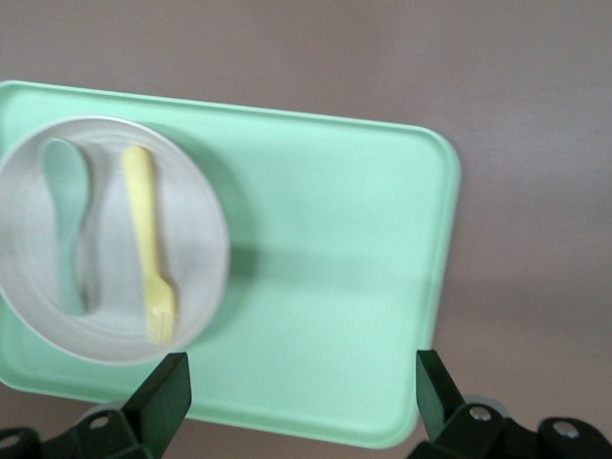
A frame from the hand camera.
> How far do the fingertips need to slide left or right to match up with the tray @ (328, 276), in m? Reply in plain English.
In the left-right direction, the tray @ (328, 276) is displaced from the claw by 0.011m right.
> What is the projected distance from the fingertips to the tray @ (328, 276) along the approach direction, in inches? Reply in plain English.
Along the tool axis, the tray @ (328, 276) sits beyond the tool tip by 6.0in.
